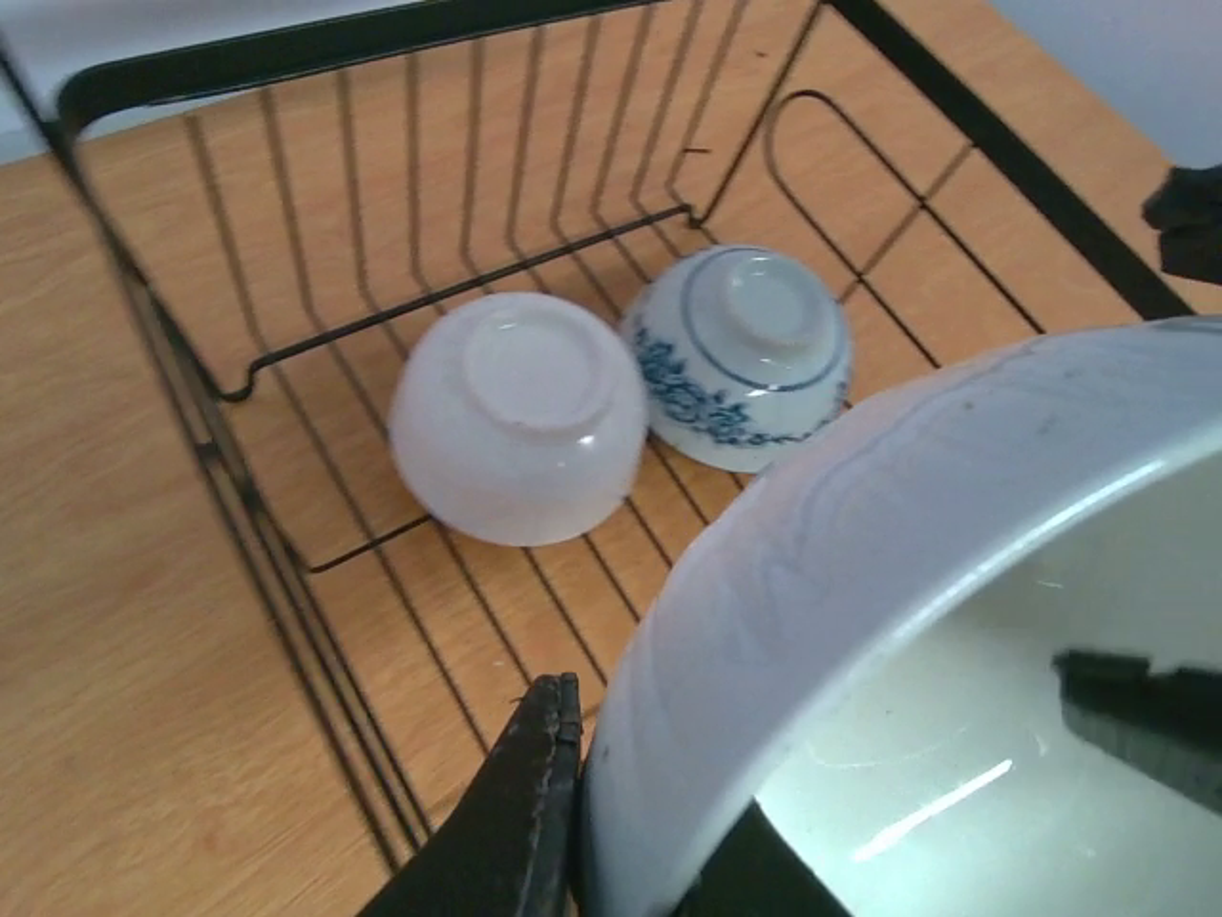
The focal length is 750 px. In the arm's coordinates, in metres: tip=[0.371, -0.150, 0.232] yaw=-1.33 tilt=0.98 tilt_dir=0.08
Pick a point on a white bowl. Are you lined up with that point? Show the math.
White bowl: at (520, 400)
Where the gripper would land if it went straight down: (609, 717)
Error right in the image ≈ -0.003 m
Error up in the image ≈ 0.137 m
Image right, in the arm's axes = (cos(yaw), sin(yaw)) = (cos(-1.33), sin(-1.33)) = (0.238, -0.971)
Image up, in the arm's axes = (-sin(yaw), cos(yaw)) = (0.971, 0.238)
Move = error right × image right + error up × image up = -0.003 × (0.238, -0.971) + 0.137 × (0.971, 0.238) = (0.132, 0.036) m
New position = tip + move = (0.371, -0.150) + (0.132, 0.036) = (0.503, -0.114) m
Distance to move = √(0.132² + 0.036²) = 0.137 m
Lined up (within 0.02 m)? 0.137 ≥ 0.02, so no
